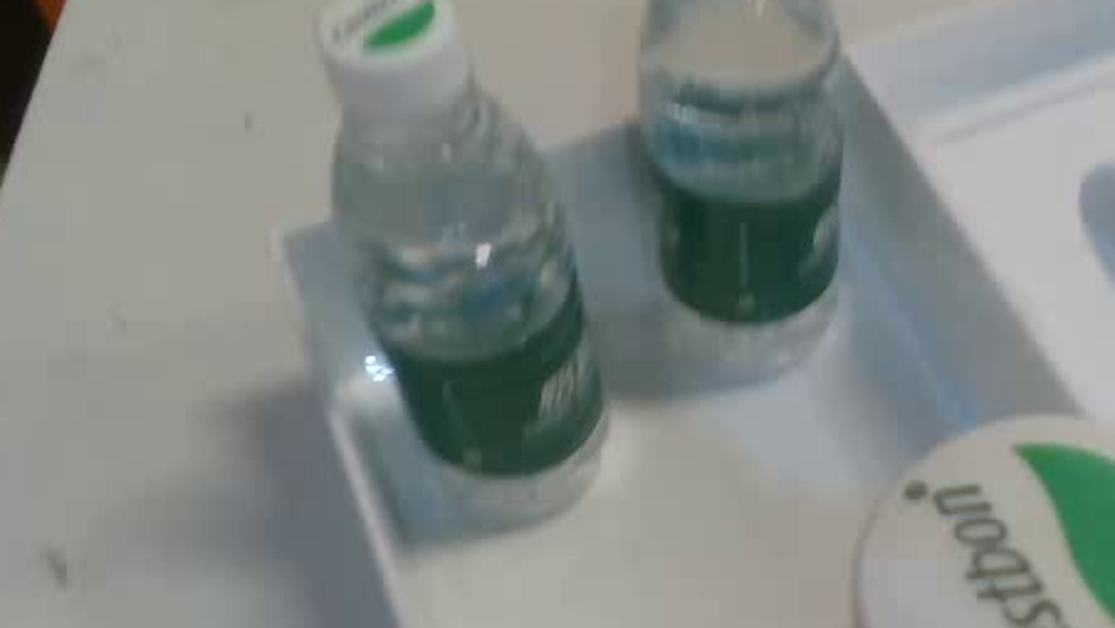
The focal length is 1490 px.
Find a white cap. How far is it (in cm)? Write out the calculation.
Pixel: (396, 58)
Edge pixels: (327, 67), (458, 30)
Apparent size = sqrt((458 - 327)^2 + (67 - 30)^2) = 136 px
Real size: about 3.1 cm
Distance = focal length * real size / apparent size = 1490 * 3.1 / 136 = 34.0 cm
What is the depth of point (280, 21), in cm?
63.4
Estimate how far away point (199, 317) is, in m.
0.545
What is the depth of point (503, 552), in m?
0.477
